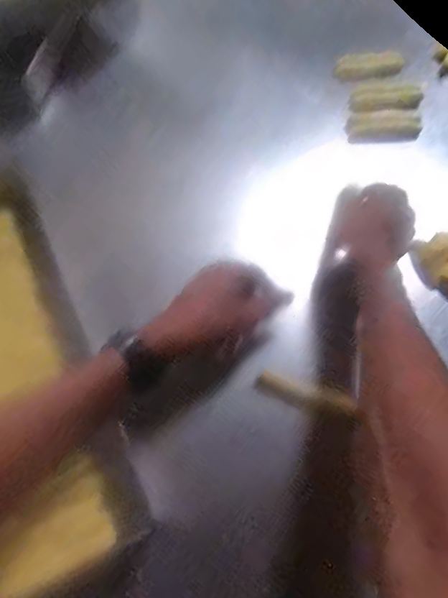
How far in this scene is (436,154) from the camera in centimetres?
58.7

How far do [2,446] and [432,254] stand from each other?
47.3 cm

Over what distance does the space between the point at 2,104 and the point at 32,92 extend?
4.3 centimetres

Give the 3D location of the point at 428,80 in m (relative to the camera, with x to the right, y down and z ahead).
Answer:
(0.297, -0.317, 0.630)

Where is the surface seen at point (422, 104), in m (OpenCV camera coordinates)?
(0.281, -0.274, 0.613)

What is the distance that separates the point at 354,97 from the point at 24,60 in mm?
446

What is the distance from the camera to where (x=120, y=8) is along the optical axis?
2.022 feet

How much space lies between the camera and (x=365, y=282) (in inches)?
15.78

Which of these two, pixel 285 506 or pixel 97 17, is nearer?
pixel 285 506

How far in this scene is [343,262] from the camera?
42.7 cm

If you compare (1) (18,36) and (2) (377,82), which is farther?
(2) (377,82)

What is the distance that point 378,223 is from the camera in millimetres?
434

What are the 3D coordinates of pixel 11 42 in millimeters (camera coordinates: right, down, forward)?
(-261, -314, 531)

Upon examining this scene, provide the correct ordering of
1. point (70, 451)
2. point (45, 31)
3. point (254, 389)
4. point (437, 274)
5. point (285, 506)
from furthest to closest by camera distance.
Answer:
point (45, 31), point (437, 274), point (254, 389), point (285, 506), point (70, 451)

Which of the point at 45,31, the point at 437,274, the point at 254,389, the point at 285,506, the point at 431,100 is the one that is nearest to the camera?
the point at 285,506

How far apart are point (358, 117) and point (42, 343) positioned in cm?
51.7

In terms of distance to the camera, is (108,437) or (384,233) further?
(384,233)

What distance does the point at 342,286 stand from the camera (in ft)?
1.377

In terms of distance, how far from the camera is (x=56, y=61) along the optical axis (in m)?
0.582

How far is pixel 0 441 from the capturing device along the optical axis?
0.312m

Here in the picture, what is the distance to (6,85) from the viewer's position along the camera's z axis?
21.80 inches

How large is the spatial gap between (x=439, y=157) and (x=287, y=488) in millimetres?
472

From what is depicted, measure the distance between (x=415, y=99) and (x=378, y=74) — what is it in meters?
0.067
